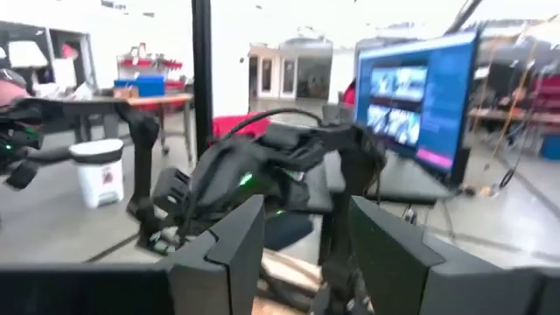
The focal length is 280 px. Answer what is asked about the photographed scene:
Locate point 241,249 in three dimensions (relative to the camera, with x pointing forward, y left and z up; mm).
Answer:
(70, 10, -23)

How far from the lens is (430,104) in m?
0.913

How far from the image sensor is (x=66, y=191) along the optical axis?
3097mm

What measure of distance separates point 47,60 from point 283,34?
3572 millimetres

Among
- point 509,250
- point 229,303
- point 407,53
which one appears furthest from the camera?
point 509,250

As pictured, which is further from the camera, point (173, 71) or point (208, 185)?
point (173, 71)

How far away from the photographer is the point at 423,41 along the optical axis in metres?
0.933

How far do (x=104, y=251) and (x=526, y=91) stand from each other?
6.300 metres

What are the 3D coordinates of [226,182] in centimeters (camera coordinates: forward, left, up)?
(26.9, 5.1, -2.3)

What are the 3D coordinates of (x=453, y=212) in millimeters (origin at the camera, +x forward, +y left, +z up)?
(3111, -1922, -599)

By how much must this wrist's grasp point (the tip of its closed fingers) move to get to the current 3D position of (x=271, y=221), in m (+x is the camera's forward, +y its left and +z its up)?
(1.542, 0.058, -0.352)

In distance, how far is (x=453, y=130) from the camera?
82.6cm

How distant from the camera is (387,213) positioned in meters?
0.085

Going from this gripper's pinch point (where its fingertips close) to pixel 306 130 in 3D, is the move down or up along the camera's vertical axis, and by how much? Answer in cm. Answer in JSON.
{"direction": "up", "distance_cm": 5.1}

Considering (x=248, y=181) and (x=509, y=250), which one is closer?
(x=248, y=181)

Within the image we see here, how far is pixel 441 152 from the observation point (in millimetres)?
877

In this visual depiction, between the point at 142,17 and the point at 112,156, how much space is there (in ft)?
10.752

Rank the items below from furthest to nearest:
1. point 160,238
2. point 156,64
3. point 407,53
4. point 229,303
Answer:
point 156,64, point 407,53, point 160,238, point 229,303

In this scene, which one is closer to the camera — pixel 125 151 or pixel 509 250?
pixel 509 250

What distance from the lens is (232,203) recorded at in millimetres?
279

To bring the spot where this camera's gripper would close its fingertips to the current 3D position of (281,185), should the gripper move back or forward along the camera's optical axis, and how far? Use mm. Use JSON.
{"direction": "forward", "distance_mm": 219}

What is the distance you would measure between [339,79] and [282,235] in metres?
4.218

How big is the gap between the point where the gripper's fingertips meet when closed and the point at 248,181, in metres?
0.183

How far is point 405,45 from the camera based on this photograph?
1028mm

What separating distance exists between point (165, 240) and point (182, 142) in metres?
3.837

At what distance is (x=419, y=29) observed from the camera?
187.27 inches

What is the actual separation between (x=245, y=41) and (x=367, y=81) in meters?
3.514
